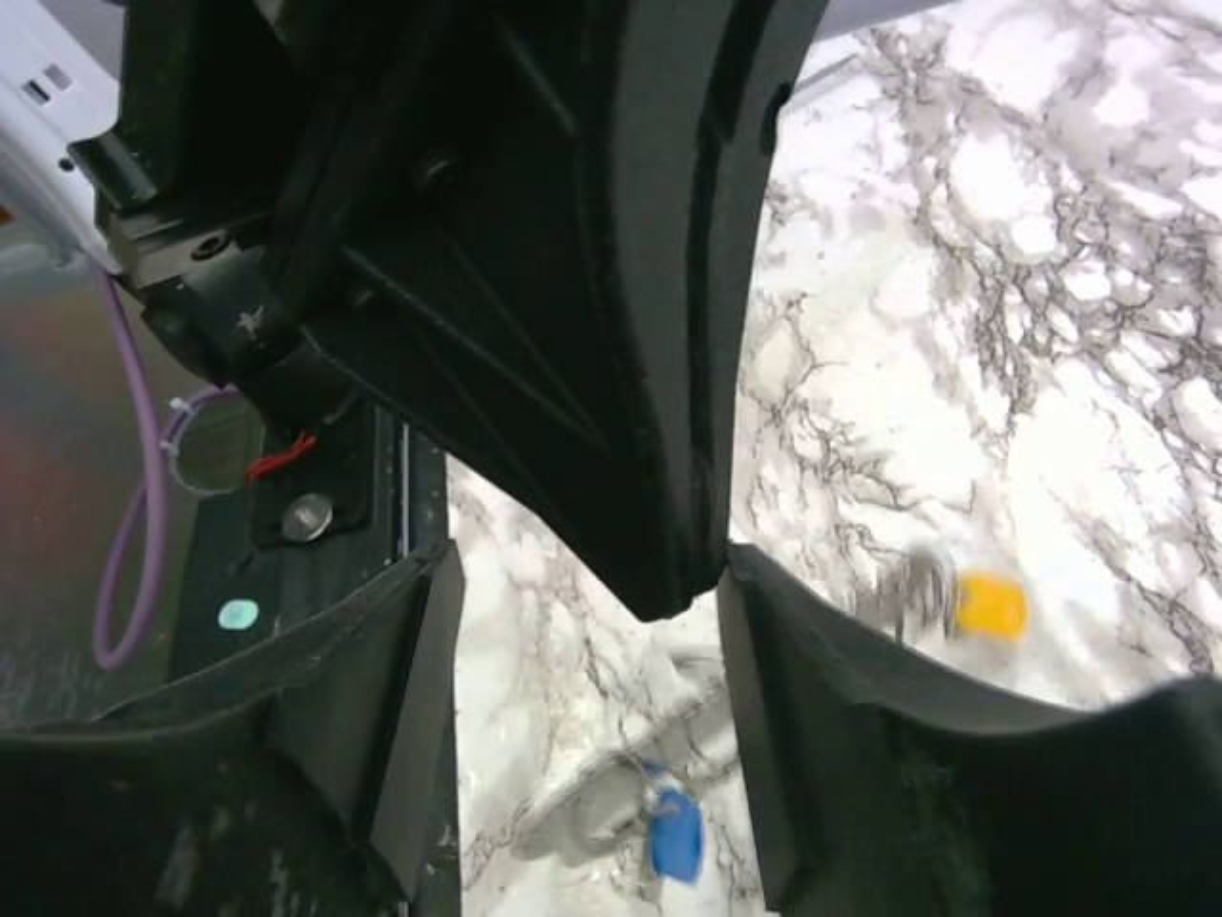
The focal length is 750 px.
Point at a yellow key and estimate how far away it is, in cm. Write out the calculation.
Position in the image: (990, 610)
Edge pixels: (987, 633), (996, 576)
Size in the image = √((996 - 987)² + (633 - 576)²) = 58 px
Actual size ≈ 2.5 cm
Depth = focal length · actual size / size in the image = 750 · 2.5 / 58 = 32.3 cm
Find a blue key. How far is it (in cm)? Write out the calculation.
Position in the image: (676, 826)
Edge pixels: (648, 835), (703, 835)
Size in the image = 703 - 648 = 55 px
Actual size ≈ 2.2 cm
Depth = focal length · actual size / size in the image = 750 · 2.2 / 55 = 30.0 cm
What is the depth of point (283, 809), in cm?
7.1
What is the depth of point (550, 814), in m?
0.310
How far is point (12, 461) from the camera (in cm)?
50.9
